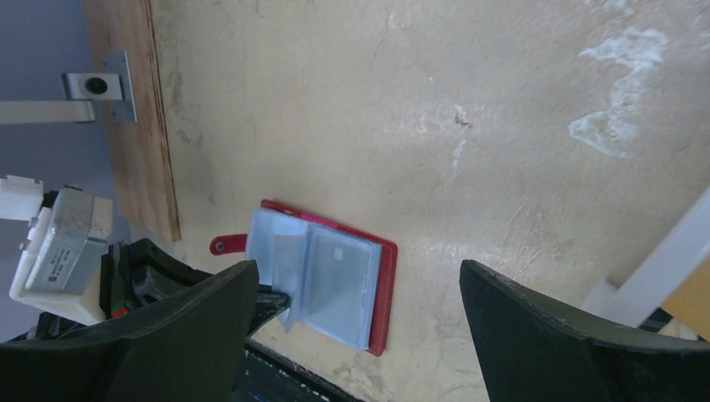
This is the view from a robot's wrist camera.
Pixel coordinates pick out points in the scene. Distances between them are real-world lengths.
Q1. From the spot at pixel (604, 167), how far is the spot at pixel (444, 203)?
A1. 96 millimeters

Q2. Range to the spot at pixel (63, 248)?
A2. I'd estimate 171 millimeters.

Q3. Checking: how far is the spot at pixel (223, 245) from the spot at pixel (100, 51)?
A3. Around 450 millimeters.

